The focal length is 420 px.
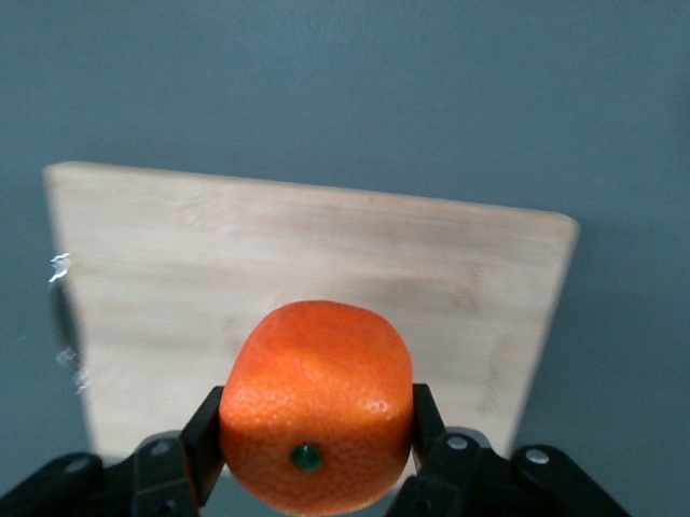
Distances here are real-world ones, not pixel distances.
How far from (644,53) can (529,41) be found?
2.55 inches

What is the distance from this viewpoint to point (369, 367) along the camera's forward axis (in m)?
0.129

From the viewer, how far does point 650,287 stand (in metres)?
0.282

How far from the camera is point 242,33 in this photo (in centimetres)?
23.9

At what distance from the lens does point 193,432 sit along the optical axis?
12.3 cm

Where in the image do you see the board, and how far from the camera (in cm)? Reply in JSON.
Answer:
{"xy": [270, 249], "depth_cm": 27.2}

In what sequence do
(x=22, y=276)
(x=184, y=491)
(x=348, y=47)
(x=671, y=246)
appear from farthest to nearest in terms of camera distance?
(x=22, y=276) → (x=671, y=246) → (x=348, y=47) → (x=184, y=491)

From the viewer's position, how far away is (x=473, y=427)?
1.037 ft

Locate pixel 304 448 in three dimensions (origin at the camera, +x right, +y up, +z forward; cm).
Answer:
(-1.3, -5.4, 12.1)

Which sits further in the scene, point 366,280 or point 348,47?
point 366,280

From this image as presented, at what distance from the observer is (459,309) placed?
0.281 meters

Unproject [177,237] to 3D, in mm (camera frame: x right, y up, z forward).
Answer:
(-112, 17, 272)

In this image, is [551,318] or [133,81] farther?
[551,318]

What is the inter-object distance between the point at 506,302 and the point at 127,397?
29.1 centimetres

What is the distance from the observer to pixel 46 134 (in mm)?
263

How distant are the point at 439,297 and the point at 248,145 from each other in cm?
15.7

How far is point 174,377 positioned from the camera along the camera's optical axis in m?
0.313

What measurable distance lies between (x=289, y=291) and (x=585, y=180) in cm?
20.3
